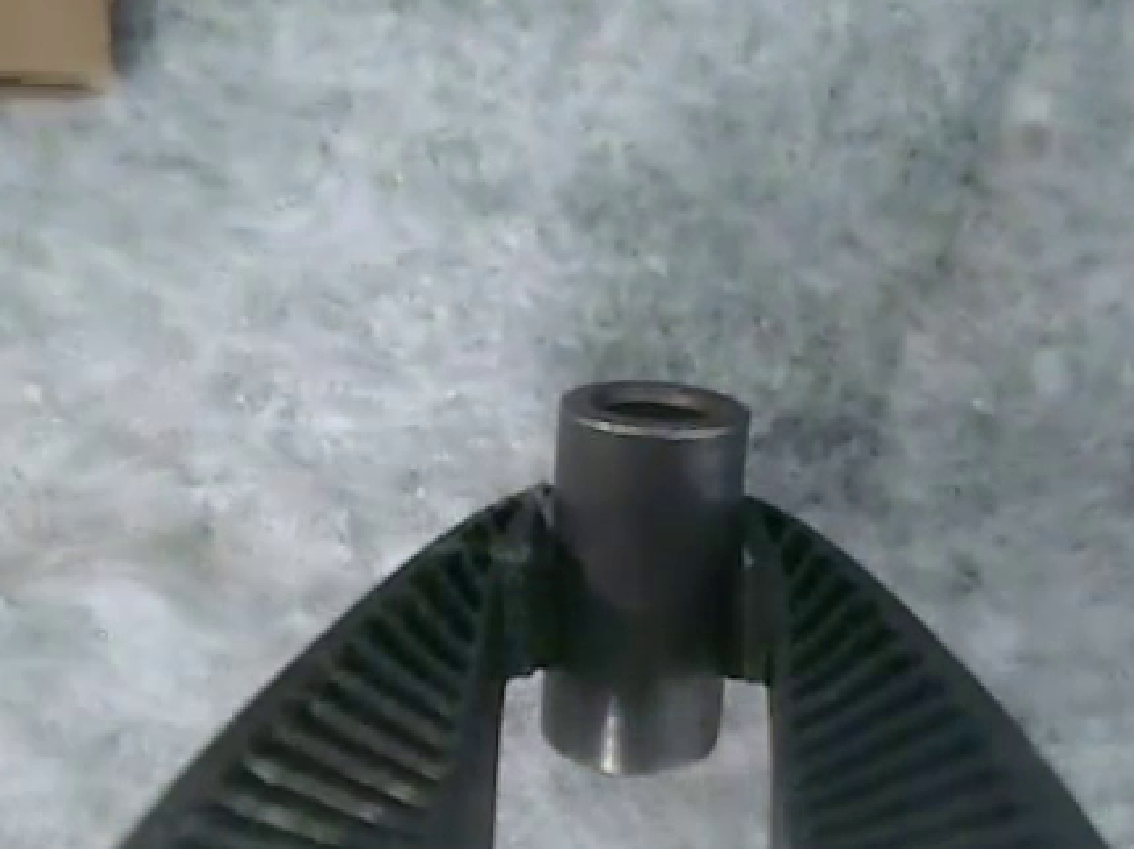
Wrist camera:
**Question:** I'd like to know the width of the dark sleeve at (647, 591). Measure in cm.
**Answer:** 1.8

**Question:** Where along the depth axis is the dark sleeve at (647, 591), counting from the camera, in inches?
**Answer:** 4.4

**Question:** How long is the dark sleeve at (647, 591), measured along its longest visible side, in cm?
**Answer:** 3.8

